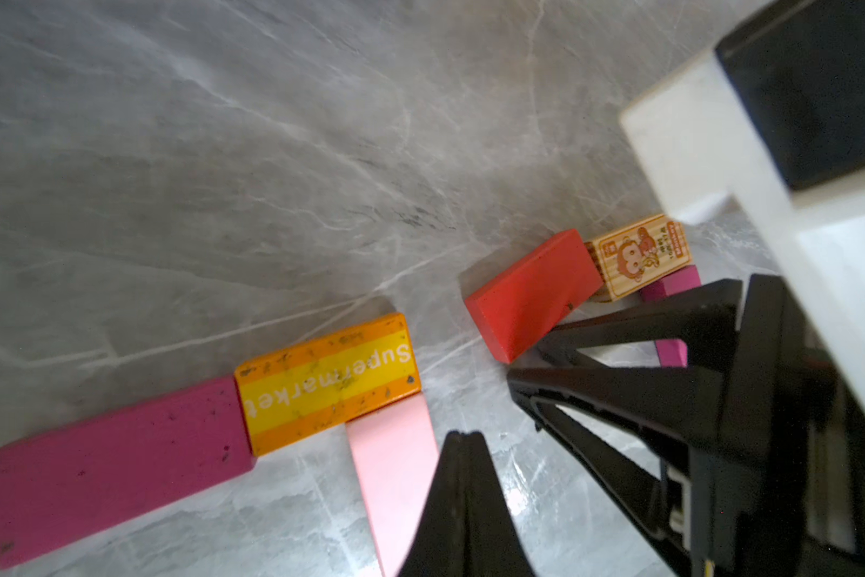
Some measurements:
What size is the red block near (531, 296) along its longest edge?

Probably 6.2 centimetres.

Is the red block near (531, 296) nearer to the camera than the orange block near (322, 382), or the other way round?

The orange block.

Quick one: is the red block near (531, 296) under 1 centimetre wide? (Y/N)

N

